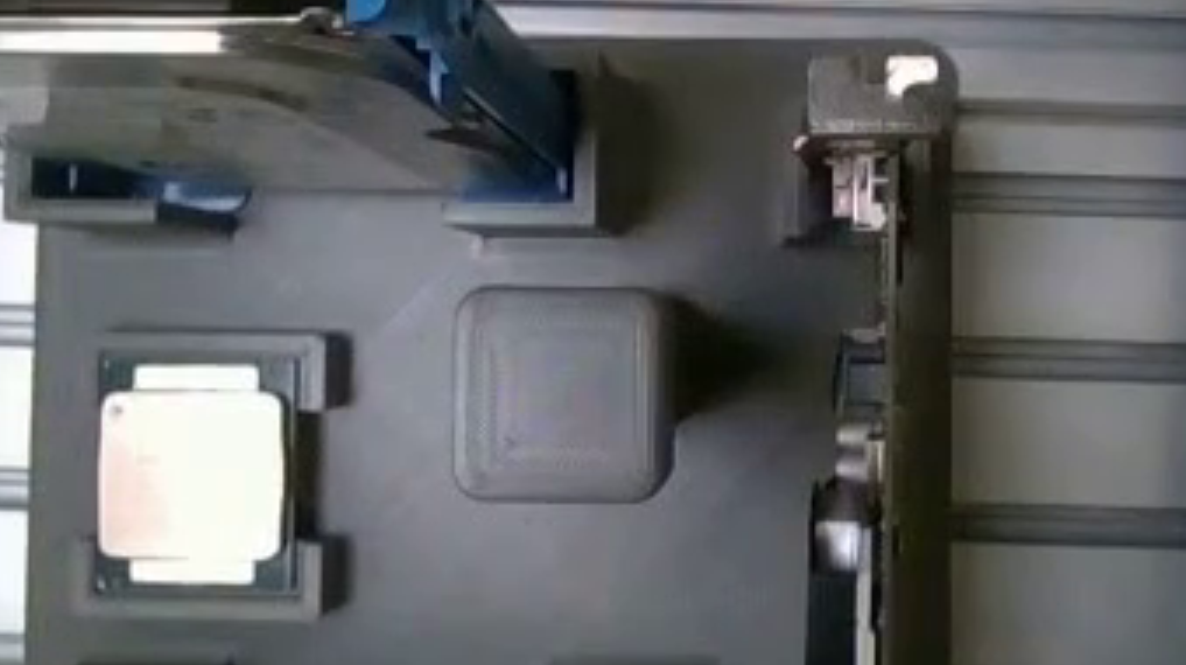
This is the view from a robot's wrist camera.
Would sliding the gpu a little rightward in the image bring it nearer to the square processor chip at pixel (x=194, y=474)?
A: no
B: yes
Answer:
A
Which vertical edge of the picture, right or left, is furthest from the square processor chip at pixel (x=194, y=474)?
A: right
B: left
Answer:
A
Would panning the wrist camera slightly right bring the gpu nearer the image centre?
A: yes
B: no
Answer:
A
